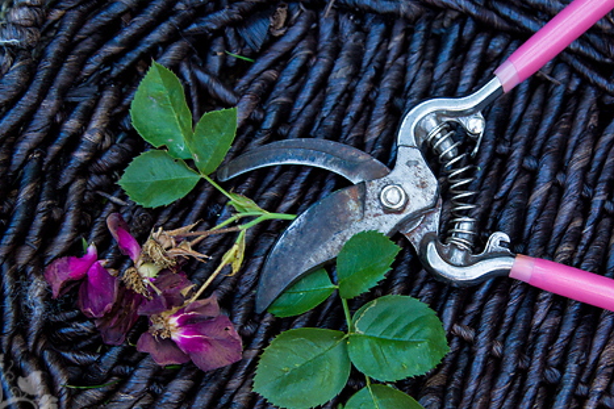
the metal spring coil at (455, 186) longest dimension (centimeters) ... 5.2
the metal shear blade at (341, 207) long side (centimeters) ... 7.3
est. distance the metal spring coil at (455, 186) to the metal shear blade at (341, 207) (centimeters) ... 4.9
